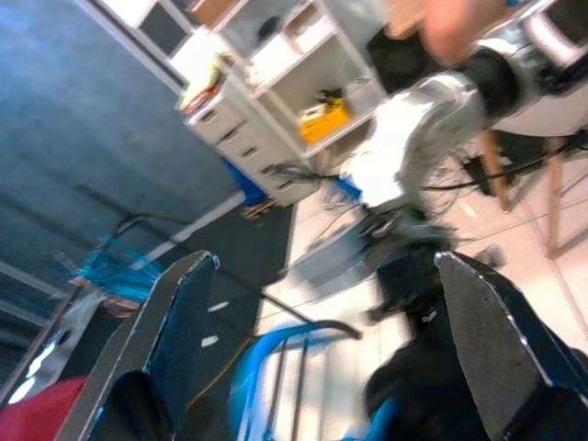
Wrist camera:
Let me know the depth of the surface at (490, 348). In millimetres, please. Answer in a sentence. In this image, the depth of the surface at (490, 348) is roughly 81 mm.
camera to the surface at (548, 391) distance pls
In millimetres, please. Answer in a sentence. In this image, the depth of the surface at (548, 391) is roughly 63 mm.
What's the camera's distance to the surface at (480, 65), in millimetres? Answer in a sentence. The distance from the camera to the surface at (480, 65) is 286 mm.
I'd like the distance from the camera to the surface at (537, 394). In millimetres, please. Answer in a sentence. The surface at (537, 394) lies at roughly 65 mm from the camera.
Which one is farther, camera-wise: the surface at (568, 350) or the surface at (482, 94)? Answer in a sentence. In this photo, of the surface at (568, 350) and the surface at (482, 94), the more distant one is the surface at (482, 94).
